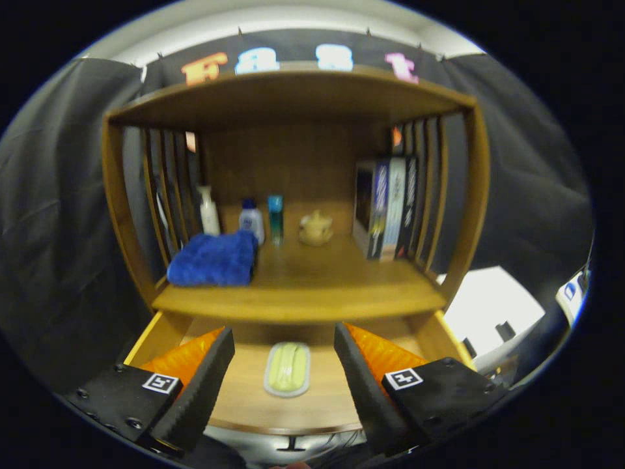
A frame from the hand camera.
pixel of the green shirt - Not visible.
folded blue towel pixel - [214, 258]
